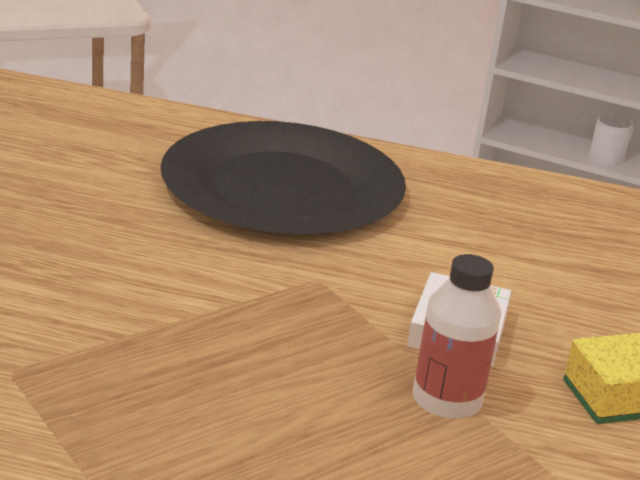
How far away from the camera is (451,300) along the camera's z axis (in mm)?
839

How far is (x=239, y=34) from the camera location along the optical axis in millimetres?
3700

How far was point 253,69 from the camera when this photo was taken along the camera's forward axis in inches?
136.24

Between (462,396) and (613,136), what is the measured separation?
1887mm

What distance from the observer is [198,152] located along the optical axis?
1194 millimetres

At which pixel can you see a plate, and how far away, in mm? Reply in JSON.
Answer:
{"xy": [283, 177], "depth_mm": 1180}

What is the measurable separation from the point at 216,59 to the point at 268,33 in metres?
0.299

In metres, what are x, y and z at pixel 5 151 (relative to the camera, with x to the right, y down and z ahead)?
(-0.315, -0.089, 1.178)

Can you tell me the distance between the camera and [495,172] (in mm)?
1249

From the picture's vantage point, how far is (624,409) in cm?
88.6

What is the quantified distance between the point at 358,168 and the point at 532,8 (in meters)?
1.668

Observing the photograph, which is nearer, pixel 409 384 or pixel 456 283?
pixel 456 283

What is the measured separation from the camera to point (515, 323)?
99.8cm

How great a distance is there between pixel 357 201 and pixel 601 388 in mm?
352

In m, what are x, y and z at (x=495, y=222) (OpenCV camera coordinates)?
(0.172, -0.017, 1.151)

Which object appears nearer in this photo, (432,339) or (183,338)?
(432,339)

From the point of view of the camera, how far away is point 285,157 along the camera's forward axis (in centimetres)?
122.0

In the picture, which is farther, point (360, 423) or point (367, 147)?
point (367, 147)
